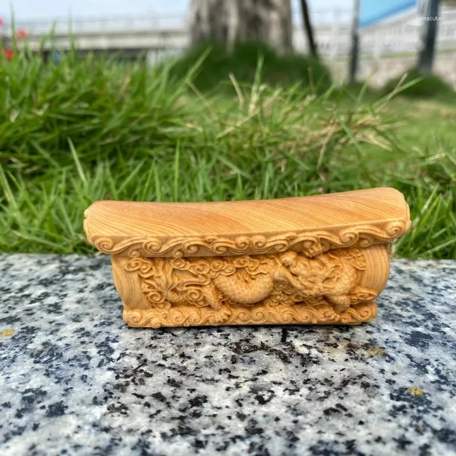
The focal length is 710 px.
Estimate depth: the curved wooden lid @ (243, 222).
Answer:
23.5 cm
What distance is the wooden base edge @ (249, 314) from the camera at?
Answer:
24.9 cm
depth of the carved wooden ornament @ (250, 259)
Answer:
24.2 cm
